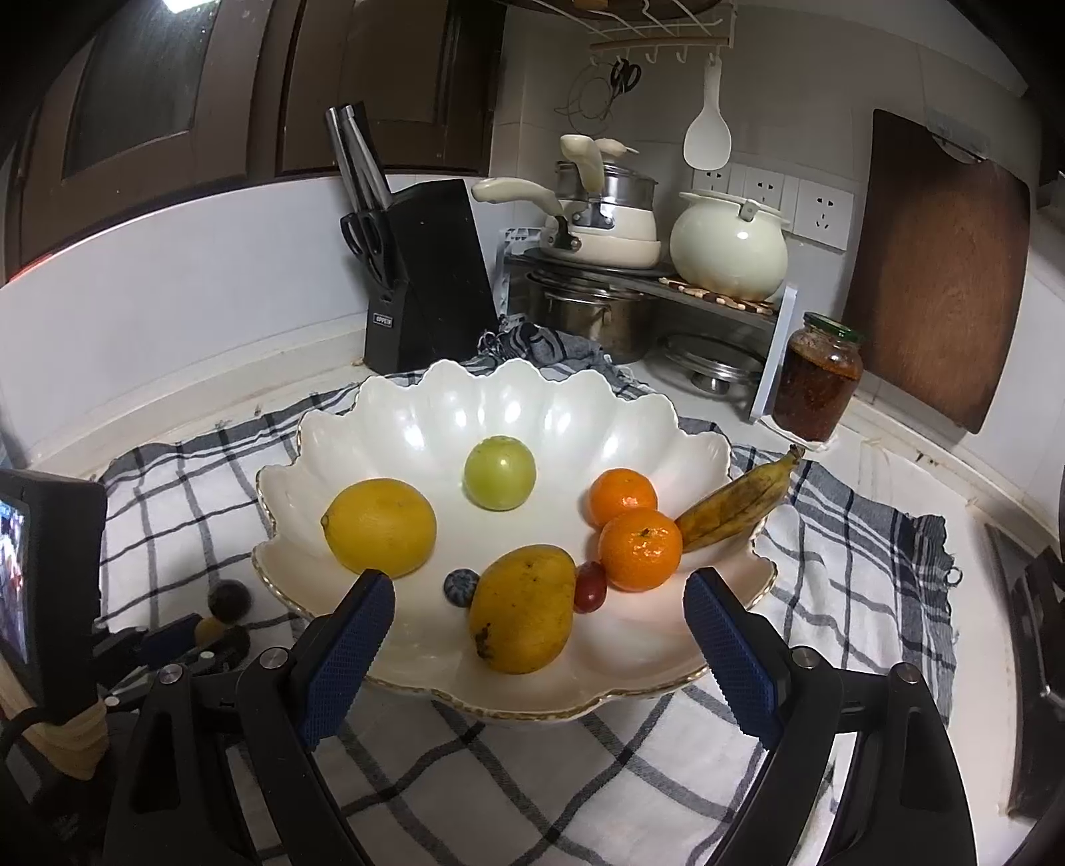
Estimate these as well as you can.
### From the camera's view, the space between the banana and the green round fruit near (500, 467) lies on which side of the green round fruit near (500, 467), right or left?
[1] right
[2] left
[1] right

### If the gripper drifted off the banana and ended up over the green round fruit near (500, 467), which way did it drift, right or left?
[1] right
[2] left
[2] left

